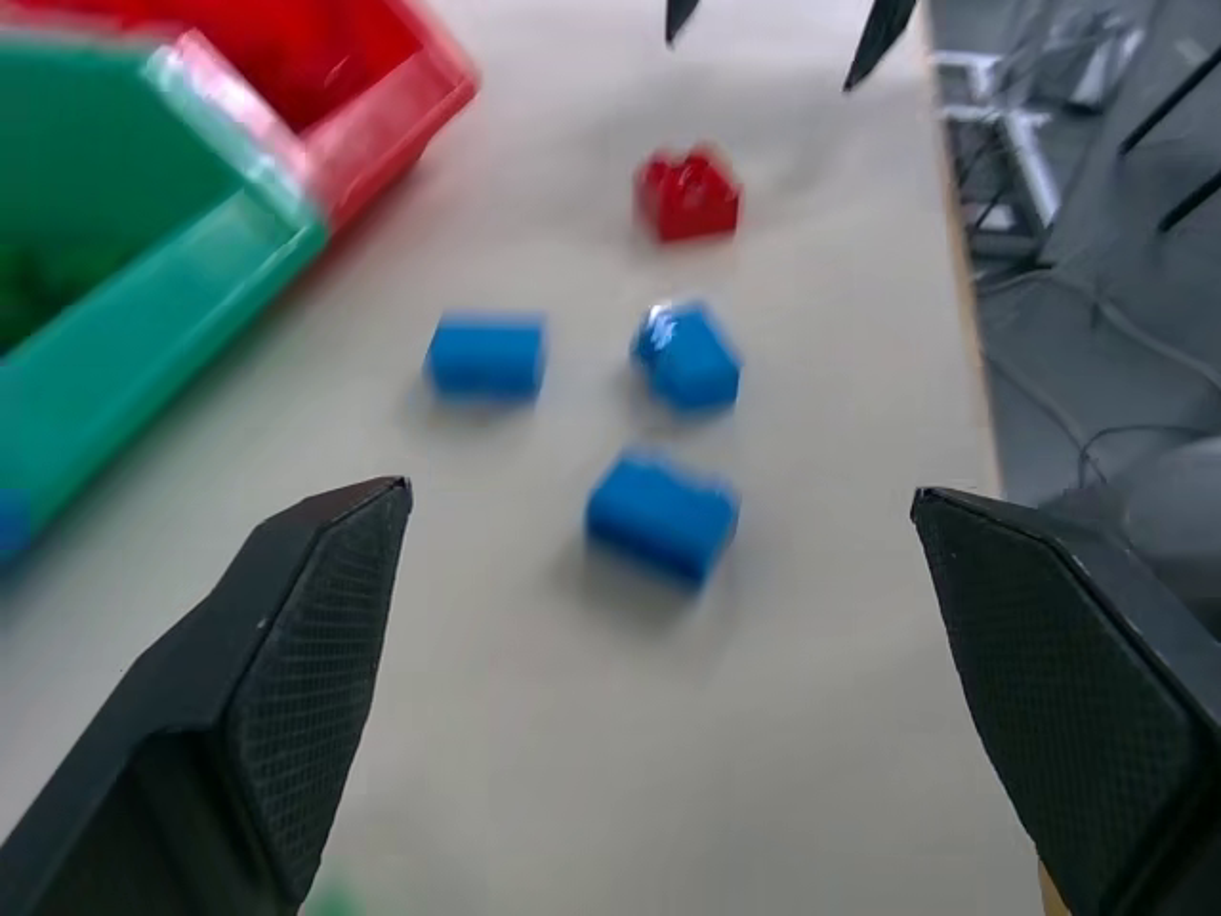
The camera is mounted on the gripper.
Query: Give your best guess for how wide the blue block @ (668,516) is. (in m) A rough figure will do.
Result: 0.03
Query: How far into the scene is the blue block @ (668,516), counting from the camera in m? A rough figure will do.
Result: 0.17
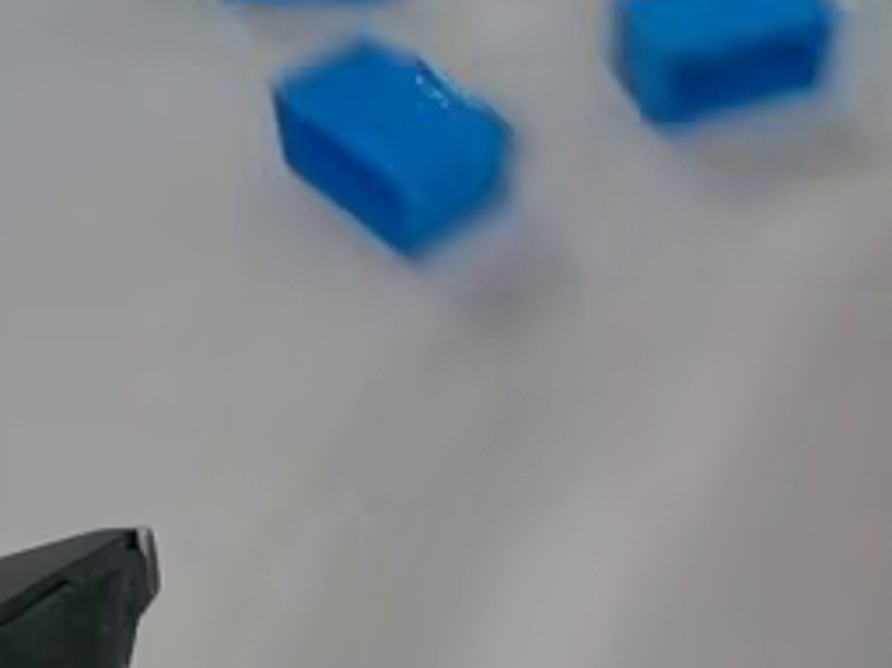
Query: How far into the scene is the blue block @ (379,134), counting from the camera in m? A rough figure will do.
Result: 0.20
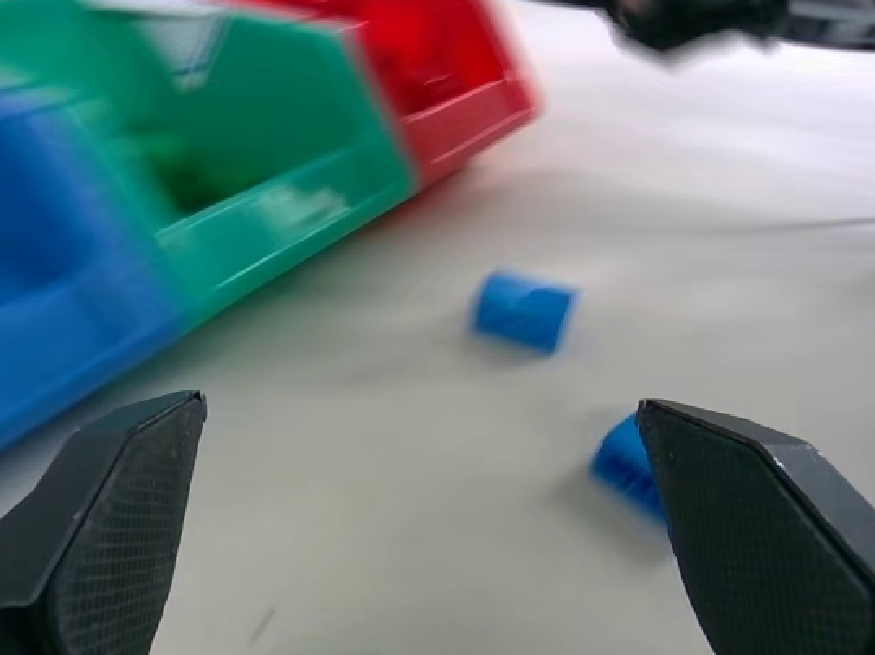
Query: How far into the scene is the blue block @ (526,311), counting from the camera in m? A rough figure will do.
Result: 0.22
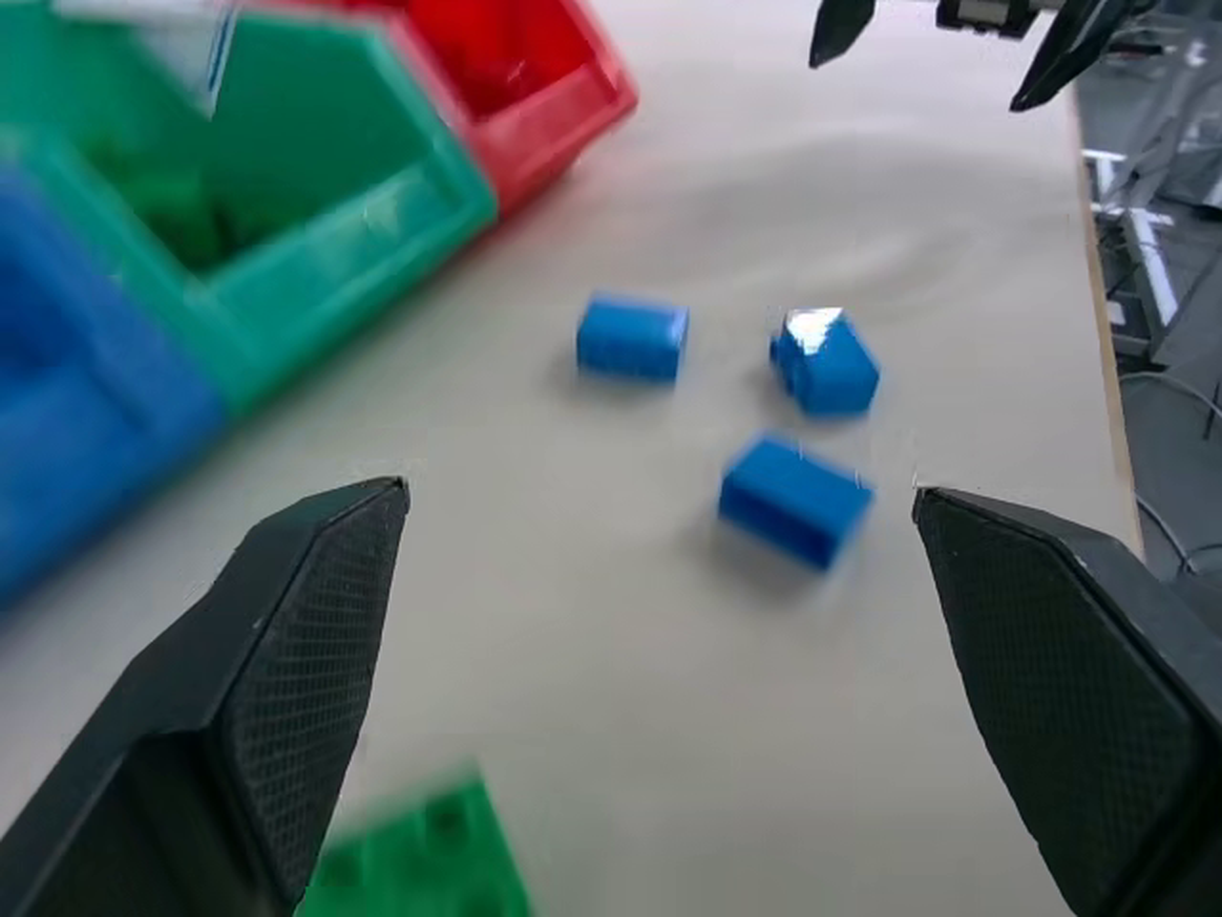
Query: How far into the scene is the green block @ (434,860), counting from the camera in m? A rough figure will do.
Result: 0.11
